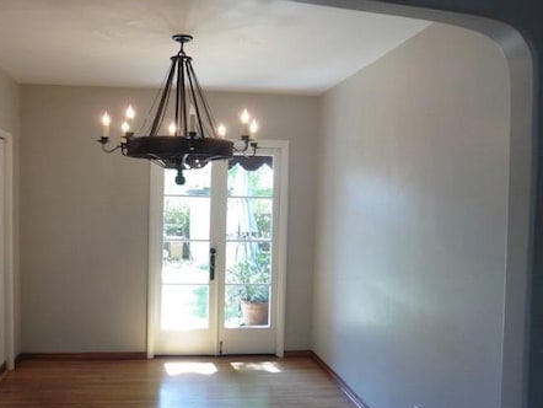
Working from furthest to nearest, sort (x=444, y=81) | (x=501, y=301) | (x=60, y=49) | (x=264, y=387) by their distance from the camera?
(x=264, y=387) → (x=60, y=49) → (x=444, y=81) → (x=501, y=301)

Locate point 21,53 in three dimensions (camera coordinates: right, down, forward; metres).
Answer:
(-1.78, -1.07, 3.43)

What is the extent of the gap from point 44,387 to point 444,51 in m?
3.73

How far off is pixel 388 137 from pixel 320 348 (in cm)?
225

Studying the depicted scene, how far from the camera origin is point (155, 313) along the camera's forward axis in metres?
4.64

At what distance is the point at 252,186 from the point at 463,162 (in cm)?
254

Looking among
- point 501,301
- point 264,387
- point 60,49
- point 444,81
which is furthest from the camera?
point 264,387

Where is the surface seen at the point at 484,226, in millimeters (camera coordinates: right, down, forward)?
(994, 109, 2431)

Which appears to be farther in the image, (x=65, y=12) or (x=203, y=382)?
(x=203, y=382)

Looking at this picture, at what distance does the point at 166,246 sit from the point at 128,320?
786mm

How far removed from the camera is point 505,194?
7.60ft

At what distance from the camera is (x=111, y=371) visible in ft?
13.9

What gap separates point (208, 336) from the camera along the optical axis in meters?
4.79

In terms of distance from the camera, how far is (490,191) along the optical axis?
2.40 meters

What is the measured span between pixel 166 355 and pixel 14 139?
2.44 meters

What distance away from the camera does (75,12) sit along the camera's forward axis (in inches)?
104

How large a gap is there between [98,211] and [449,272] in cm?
315

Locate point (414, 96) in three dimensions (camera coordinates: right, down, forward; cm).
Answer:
(85, -65, 310)

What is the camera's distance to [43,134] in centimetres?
442

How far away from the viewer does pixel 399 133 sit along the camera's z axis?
3.27 metres

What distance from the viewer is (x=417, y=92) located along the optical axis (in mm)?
3074

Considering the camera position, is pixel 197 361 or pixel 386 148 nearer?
pixel 386 148
